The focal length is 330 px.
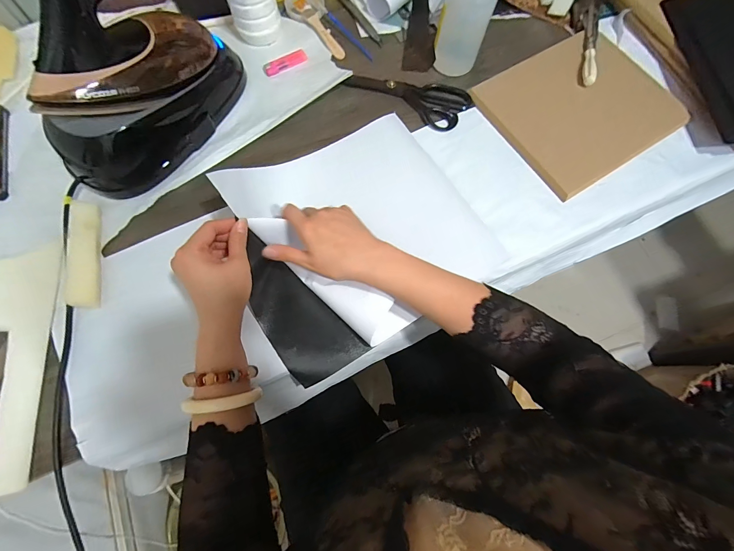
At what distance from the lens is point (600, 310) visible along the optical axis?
119.7cm

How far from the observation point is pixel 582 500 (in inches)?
8.17

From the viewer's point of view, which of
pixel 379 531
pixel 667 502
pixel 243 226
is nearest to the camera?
pixel 667 502

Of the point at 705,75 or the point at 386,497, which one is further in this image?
the point at 705,75

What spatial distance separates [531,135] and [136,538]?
3.390 ft

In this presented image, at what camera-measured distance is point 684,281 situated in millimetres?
1224

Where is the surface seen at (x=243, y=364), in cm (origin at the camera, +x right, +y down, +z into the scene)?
(-13.5, 9.8, 36.4)

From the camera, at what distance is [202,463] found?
1.049 ft

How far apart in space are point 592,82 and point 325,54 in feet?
1.492

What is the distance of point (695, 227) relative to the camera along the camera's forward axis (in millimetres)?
1246

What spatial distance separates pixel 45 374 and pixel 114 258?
6.27 inches

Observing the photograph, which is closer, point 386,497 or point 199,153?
point 386,497

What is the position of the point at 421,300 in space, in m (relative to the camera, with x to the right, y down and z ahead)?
(0.062, 0.028, 0.374)

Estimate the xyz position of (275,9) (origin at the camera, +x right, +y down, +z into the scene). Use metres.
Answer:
(-0.153, -0.447, 0.556)

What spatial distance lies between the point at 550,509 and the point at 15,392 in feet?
1.808

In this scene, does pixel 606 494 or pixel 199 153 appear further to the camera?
pixel 199 153

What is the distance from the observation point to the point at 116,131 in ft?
1.449

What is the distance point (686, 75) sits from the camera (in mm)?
561

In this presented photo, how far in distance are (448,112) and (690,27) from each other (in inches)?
17.13

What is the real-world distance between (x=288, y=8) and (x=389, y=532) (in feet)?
2.559

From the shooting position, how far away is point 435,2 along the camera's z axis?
0.598m

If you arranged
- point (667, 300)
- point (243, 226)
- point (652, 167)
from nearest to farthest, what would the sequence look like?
point (243, 226) < point (652, 167) < point (667, 300)

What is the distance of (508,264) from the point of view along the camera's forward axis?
476 mm
